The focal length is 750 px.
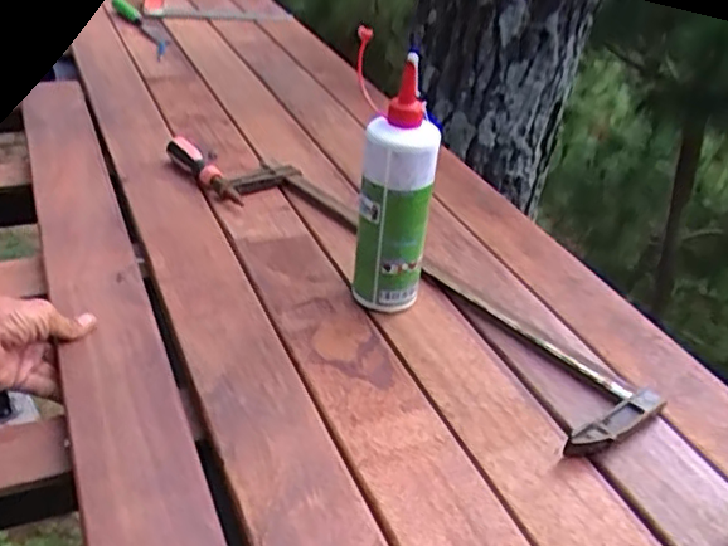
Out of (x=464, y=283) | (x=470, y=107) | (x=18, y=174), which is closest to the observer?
(x=464, y=283)

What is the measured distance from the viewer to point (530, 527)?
1.758 ft

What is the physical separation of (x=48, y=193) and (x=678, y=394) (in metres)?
0.704

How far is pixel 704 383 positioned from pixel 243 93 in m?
0.788

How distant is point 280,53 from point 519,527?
1031 millimetres

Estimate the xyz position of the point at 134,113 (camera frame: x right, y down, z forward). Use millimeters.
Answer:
(-338, -234, 1095)

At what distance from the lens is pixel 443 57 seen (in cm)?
148.8

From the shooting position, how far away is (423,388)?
64.6cm

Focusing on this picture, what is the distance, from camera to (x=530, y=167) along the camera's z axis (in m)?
1.474

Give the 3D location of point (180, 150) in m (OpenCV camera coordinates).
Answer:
(-0.231, -0.155, 0.940)

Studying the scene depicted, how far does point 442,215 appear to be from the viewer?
0.900m

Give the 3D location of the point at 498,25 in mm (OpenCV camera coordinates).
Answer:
(250, -461, 1387)

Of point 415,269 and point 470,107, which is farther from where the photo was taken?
point 470,107

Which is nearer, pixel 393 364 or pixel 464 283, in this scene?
pixel 393 364

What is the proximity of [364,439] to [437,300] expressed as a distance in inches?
8.48

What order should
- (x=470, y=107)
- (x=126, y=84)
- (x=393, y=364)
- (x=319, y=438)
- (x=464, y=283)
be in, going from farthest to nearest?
(x=470, y=107) → (x=126, y=84) → (x=464, y=283) → (x=393, y=364) → (x=319, y=438)

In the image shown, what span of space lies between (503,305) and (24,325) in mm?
440

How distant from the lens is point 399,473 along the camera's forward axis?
561 millimetres

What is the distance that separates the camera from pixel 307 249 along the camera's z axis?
820 millimetres

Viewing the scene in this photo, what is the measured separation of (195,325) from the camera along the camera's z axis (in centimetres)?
69.3

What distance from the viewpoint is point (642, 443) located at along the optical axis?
0.607 m

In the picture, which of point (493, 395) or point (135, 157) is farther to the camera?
point (135, 157)

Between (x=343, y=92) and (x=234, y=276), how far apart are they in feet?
1.640
